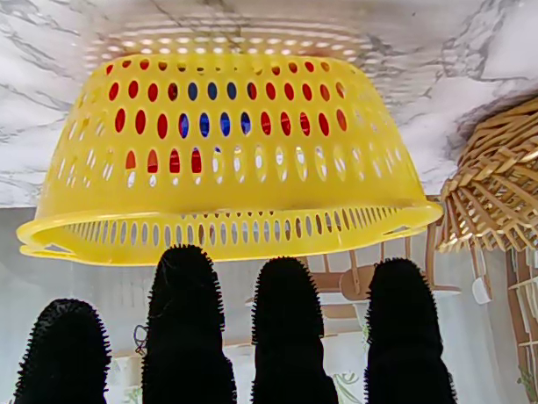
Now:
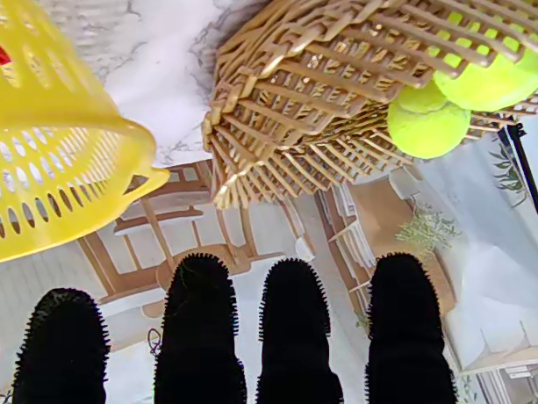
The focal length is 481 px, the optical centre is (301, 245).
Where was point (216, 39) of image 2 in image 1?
[480, 116]
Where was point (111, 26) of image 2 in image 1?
[406, 103]
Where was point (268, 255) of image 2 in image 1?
[444, 287]
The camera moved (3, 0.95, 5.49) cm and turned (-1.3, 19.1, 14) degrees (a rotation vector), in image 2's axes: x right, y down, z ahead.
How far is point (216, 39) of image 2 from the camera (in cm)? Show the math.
Same point in image 1: (480, 116)
Lens distortion: small
Without the rotation = (480, 116) rotated by (1.3, -19.1, -14) degrees = (279, 93)
Disparity in x = 279 - 216 = 63 px
Pixels from centre = 279 - 301 = -22 px
Depth = (focal length × move right - pixels from centre × move ahead) / disparity = (481 × 3 - (-22) × 5.49) / 63 = (1443 - (-120.78)) / 63 = 1563.78 / 63 = 24.8 cm
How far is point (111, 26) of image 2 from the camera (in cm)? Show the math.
Same point in image 1: (406, 103)
Lens distortion: small
Without the rotation = (406, 103) rotated by (1.3, -19.1, -14) degrees = (207, 90)
Disparity in x = 207 - 111 = 96 px
Pixels from centre = 207 - 301 = -94 px
Depth = (focal length × move right - pixels from centre × move ahead) / disparity = (481 × 3 - (-94) × 5.49) / 96 = (1443 - (-516.06)) / 96 = 1959.06 / 96 = 20.4 cm
